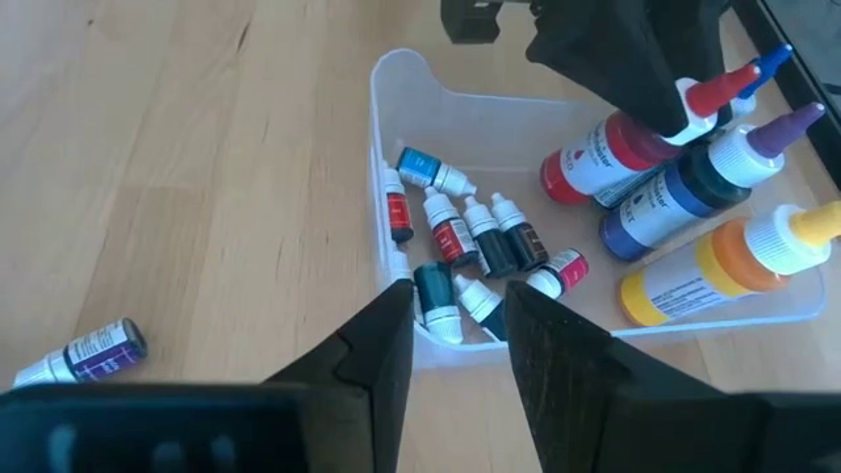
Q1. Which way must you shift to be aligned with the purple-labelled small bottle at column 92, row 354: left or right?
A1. Left

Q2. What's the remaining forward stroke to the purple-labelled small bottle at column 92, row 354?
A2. Approximately 44 millimeters

